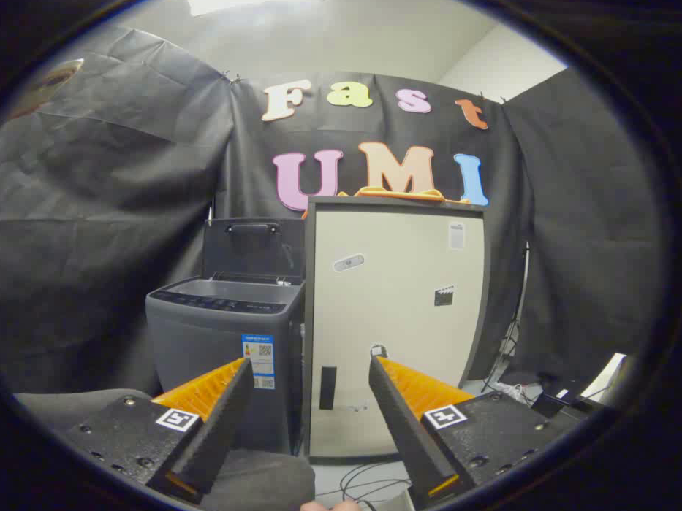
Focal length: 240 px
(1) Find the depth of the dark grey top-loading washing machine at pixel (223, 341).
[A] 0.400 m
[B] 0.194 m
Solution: [A]
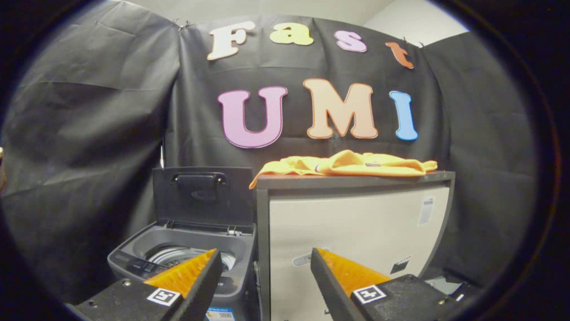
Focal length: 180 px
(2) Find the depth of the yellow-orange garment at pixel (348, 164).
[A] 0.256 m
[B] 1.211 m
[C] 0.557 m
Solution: [A]
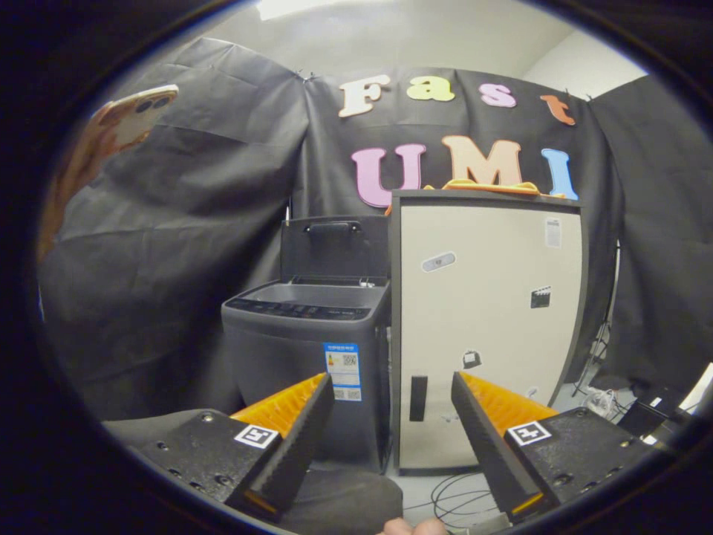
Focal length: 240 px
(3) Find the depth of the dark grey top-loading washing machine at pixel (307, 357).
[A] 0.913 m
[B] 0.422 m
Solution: [B]
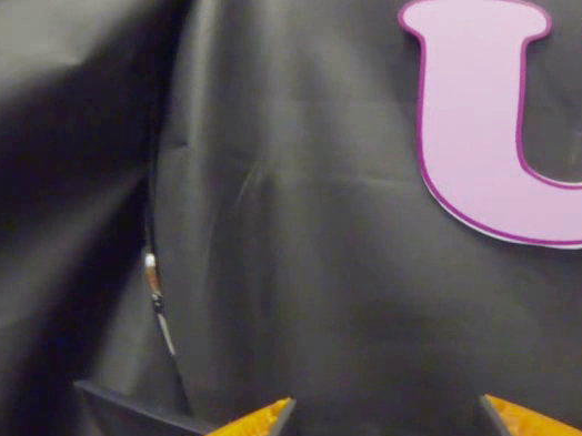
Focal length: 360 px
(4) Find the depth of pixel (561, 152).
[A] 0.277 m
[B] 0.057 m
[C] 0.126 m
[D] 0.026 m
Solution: [A]
